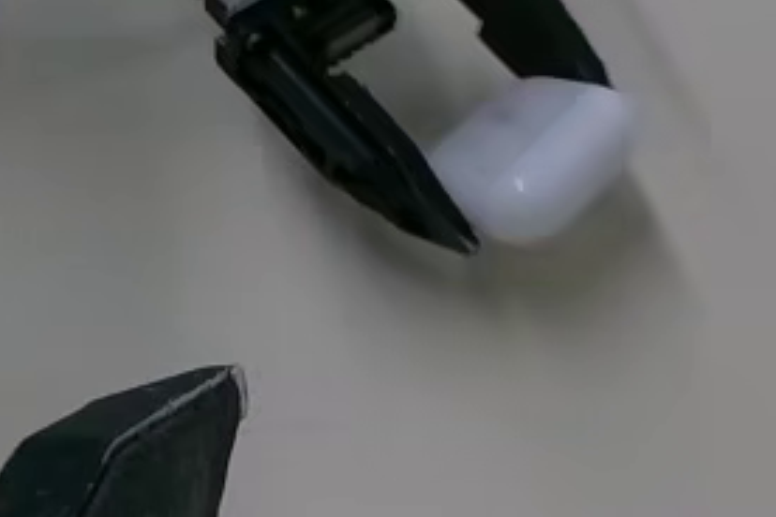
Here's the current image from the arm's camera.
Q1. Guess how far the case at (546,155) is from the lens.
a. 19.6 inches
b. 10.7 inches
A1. b. 10.7 inches

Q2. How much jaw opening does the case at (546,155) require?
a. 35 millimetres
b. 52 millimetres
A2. b. 52 millimetres

